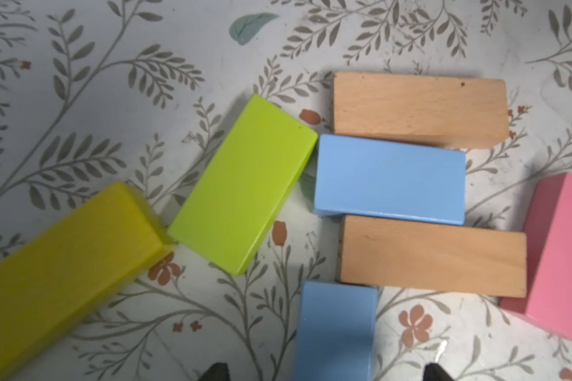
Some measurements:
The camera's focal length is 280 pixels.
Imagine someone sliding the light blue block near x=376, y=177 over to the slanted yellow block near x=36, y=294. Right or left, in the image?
Left
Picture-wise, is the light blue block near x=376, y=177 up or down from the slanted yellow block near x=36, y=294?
Up
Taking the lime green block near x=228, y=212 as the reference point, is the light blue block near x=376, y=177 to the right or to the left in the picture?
Right
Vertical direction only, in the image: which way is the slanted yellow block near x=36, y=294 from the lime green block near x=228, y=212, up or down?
Down
